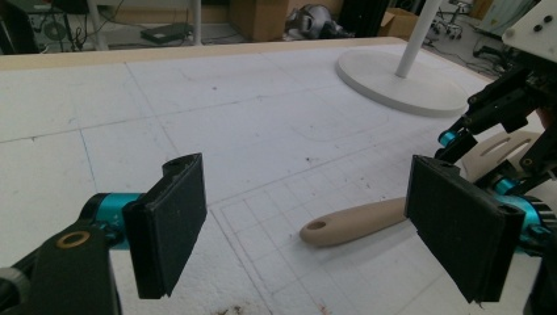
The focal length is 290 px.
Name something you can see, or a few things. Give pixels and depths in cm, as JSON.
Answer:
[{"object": "handle", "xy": [355, 221], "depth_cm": 20.1}, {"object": "slotted blade", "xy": [498, 147], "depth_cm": 27.1}]

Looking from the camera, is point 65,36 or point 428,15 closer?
point 428,15

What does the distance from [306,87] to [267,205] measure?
223 millimetres

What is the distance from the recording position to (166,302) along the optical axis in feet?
0.51

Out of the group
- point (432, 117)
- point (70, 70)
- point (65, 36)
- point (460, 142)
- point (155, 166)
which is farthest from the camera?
point (65, 36)

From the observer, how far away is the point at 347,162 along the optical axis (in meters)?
0.28

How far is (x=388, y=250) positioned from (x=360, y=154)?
0.365 ft

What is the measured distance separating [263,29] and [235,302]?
242.7cm

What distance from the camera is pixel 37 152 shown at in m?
0.22

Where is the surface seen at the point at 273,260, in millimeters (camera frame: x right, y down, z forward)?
(-3, 67, 186)

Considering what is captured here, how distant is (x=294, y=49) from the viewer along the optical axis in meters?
0.50

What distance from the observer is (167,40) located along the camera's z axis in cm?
204.0

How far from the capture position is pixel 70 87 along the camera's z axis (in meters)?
0.30

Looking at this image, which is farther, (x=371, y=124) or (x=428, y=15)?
(x=428, y=15)

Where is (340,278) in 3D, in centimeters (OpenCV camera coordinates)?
(4.0, 7.9, 18.4)

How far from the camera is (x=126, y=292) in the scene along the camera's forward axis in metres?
0.16

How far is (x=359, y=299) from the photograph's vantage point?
0.573ft

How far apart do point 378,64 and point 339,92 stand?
5.27 inches
